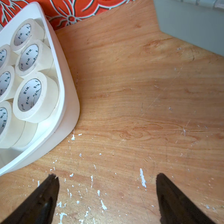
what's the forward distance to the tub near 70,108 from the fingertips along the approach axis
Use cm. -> 15.8 centimeters
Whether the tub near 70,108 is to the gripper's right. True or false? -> false
